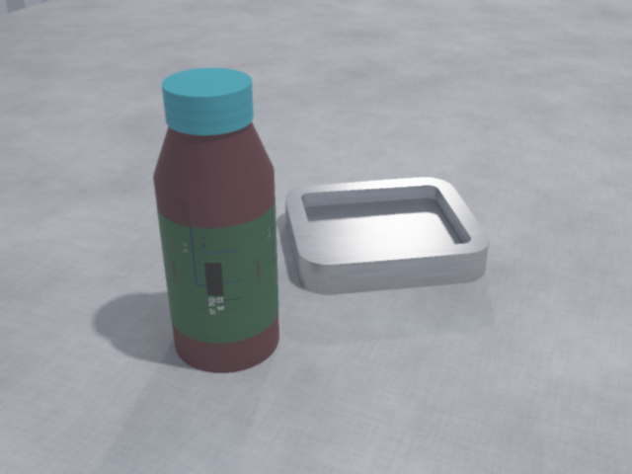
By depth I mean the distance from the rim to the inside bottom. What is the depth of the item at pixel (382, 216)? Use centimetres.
0.8 cm
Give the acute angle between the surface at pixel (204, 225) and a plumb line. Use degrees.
1 deg
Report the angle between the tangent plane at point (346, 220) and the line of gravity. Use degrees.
90 deg
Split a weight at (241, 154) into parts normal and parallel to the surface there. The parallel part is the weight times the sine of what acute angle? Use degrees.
69 deg
